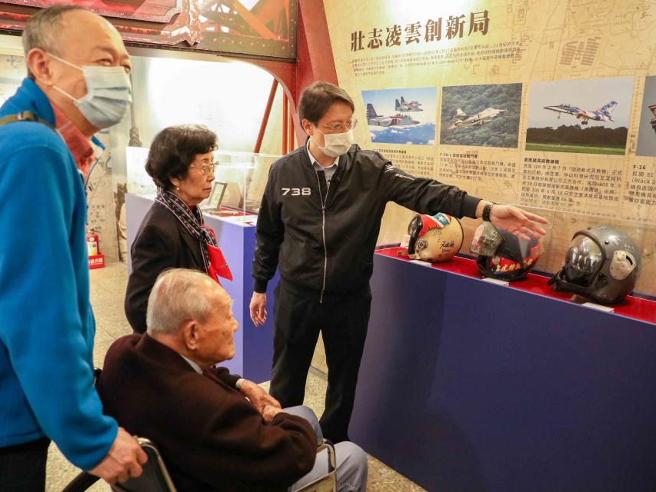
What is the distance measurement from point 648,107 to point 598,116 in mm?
200

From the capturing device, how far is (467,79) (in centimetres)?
286

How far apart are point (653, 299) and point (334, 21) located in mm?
2616

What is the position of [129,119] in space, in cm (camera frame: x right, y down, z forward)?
(-247, -157, 659)

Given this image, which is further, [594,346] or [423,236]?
[423,236]

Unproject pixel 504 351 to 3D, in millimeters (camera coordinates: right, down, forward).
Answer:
(753, 450, 2260)

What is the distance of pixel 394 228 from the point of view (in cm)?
340

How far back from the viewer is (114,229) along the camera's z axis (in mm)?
6959

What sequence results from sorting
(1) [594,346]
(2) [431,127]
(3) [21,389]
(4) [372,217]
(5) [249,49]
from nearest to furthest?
(3) [21,389], (1) [594,346], (4) [372,217], (2) [431,127], (5) [249,49]

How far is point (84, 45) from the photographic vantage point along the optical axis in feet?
3.88

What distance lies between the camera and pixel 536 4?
8.24 feet

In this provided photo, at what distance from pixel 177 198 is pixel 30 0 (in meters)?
1.77

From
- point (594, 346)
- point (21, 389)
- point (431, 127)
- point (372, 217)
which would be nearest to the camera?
point (21, 389)

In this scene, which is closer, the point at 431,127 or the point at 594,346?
the point at 594,346

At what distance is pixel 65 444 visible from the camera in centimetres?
107

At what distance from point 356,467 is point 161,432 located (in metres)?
0.72

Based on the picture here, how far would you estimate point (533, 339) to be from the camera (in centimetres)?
216

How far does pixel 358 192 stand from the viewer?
244cm

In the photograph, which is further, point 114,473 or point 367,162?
point 367,162

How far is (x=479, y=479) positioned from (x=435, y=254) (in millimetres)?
1058

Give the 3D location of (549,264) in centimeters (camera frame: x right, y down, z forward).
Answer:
(105, 9, 253)

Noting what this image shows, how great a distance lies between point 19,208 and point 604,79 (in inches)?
91.4

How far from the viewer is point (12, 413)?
1.13 meters
